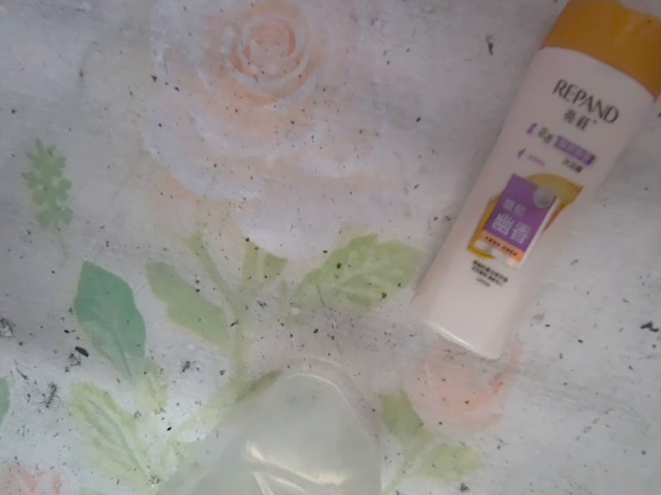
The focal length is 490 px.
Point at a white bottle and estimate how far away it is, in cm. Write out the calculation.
Location: (607, 57)
Opposite edges: (495, 143), (585, 198)
Apparent span = sqrt((585 - 495)**2 + (198 - 143)**2) = 105 px
Physical span ~ 3.8 cm
Depth = focal length * physical span / apparent span = 490 * 3.8 / 105 = 17.7 cm
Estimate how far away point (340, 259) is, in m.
0.213
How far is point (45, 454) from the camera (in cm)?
24.7
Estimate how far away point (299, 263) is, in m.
0.215
